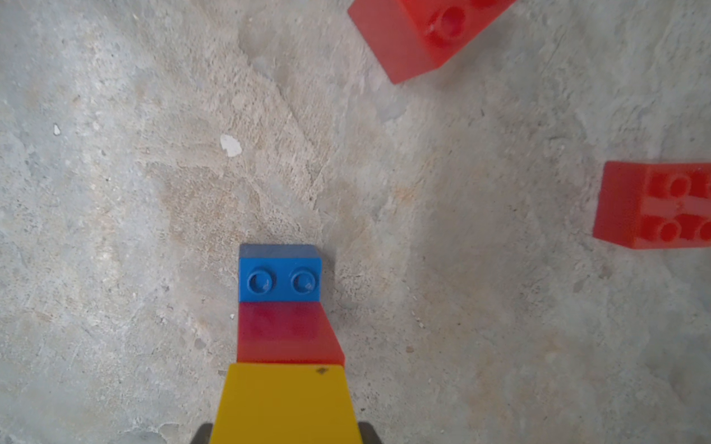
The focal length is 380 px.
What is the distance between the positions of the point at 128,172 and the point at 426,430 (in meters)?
0.178

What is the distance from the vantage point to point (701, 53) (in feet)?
0.611

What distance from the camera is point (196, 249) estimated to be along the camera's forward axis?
0.149 m

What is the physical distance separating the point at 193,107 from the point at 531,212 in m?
0.150

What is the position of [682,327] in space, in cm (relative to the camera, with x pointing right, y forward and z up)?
(15.4, 21.7, -4.7)

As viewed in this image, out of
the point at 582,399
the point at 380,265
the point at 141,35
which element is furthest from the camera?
the point at 582,399

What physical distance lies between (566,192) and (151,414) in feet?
0.680

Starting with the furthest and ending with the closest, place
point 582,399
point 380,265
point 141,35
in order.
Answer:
point 582,399, point 380,265, point 141,35

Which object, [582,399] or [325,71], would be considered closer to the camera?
[325,71]

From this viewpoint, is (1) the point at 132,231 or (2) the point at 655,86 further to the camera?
(2) the point at 655,86

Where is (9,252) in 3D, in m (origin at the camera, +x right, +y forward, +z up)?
(-0.141, 0.130, -0.012)

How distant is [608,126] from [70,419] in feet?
0.868

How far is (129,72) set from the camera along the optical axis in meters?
0.129

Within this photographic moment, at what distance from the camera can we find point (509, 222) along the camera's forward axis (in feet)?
0.595

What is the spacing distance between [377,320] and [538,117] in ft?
0.343

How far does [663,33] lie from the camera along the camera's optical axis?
7.08 inches

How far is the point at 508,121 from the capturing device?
0.561ft

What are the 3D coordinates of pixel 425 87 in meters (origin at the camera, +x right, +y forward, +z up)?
(0.026, 0.159, 0.050)

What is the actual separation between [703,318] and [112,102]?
0.936 feet

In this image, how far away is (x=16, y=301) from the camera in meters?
0.134

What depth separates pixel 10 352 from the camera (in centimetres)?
13.8

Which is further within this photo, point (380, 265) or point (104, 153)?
point (380, 265)

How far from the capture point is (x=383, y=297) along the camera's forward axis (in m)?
0.174
